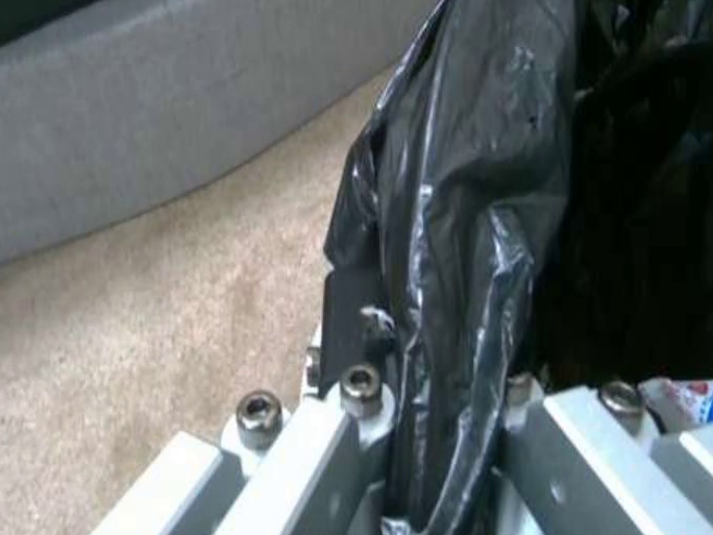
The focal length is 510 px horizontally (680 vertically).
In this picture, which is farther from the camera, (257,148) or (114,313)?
(257,148)

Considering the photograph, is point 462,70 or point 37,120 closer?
point 462,70

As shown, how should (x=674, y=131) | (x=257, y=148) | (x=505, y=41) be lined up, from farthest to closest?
(x=257, y=148) → (x=674, y=131) → (x=505, y=41)

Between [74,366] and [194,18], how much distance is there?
27.7 cm

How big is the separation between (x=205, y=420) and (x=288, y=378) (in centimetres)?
7.8

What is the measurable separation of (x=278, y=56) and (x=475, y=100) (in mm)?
480

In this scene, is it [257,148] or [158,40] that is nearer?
[158,40]

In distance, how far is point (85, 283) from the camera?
53.1 centimetres

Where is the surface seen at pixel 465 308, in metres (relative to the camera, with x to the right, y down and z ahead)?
(0.021, 0.006, 0.100)

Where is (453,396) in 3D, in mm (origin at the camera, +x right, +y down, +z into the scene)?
(18, 18, 97)

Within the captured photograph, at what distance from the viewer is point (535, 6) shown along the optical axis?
0.354 feet

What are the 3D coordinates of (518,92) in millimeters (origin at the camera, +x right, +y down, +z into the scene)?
(33, -27, 104)

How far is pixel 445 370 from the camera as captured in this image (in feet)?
0.32

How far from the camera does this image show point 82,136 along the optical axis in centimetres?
48.5

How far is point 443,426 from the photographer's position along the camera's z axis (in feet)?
0.31

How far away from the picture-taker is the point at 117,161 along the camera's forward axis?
1.701ft

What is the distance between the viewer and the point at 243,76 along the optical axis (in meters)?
0.54

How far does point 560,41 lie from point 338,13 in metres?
0.49

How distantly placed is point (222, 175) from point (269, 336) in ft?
0.60

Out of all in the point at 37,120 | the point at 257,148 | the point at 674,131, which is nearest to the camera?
the point at 674,131

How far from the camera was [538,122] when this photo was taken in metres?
0.10

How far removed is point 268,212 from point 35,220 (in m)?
0.25

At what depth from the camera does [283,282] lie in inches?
20.77
